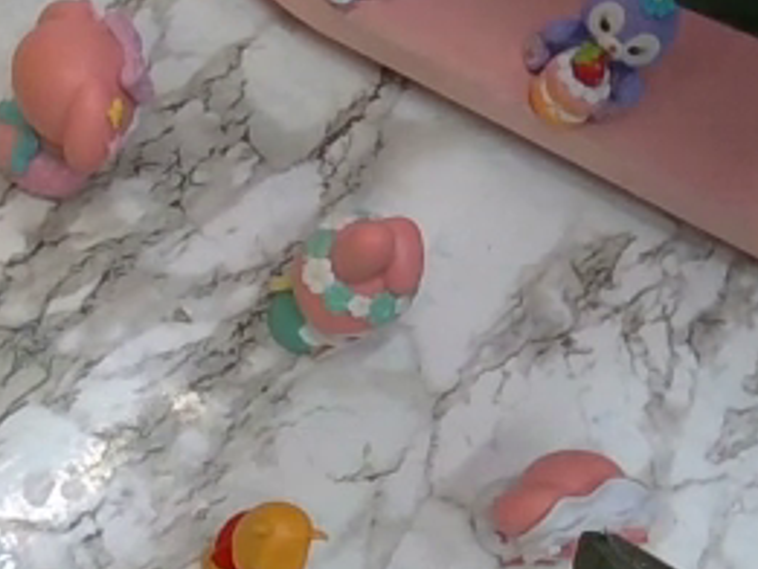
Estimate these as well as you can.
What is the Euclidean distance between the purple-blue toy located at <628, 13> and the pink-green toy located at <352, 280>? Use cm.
15.6cm.
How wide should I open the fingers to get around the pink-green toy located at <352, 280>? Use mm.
36mm.
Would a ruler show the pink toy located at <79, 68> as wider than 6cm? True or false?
False.
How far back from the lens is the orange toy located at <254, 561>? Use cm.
33.9cm.
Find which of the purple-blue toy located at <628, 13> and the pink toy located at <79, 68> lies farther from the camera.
The purple-blue toy.
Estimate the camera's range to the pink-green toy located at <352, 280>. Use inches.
14.1in.
